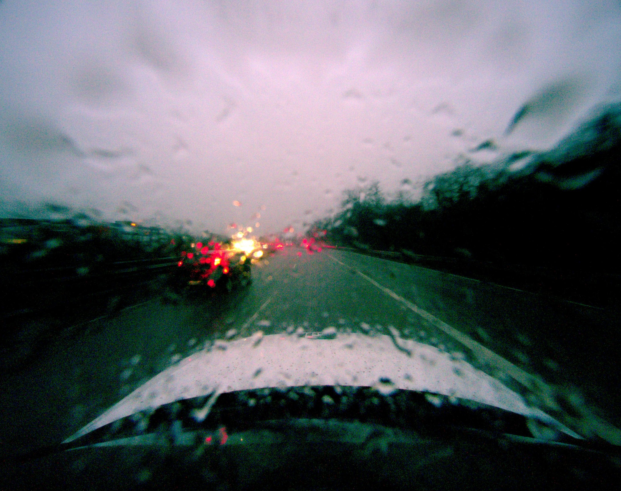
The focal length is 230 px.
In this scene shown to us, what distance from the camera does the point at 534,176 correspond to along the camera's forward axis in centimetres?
1160

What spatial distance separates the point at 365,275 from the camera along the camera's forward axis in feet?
37.0

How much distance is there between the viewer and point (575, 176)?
389 inches

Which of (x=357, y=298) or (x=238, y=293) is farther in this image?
(x=238, y=293)

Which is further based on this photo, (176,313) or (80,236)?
(80,236)

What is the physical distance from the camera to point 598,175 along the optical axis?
918 cm

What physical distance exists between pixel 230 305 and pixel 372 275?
265 inches

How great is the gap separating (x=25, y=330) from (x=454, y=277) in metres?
13.3

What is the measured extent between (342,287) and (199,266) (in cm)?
453

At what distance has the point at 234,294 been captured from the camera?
7.48 meters

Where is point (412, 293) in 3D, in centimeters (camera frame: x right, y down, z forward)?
(303, 150, 722)

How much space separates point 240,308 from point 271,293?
5.53ft

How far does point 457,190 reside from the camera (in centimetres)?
4674

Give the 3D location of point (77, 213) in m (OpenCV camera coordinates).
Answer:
(-25.85, -3.23, 25.28)

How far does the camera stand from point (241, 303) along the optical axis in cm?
634

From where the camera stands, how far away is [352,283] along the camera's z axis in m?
9.21

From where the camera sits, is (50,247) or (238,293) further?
(50,247)

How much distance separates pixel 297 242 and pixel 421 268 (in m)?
60.6

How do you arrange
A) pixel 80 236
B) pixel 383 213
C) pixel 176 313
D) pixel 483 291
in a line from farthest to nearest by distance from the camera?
1. pixel 383 213
2. pixel 80 236
3. pixel 483 291
4. pixel 176 313

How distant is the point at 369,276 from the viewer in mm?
10684

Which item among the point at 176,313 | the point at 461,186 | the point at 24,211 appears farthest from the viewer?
the point at 461,186

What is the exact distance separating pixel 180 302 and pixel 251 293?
233 centimetres

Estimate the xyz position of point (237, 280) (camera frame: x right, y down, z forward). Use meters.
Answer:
(-2.82, 1.33, 8.50)
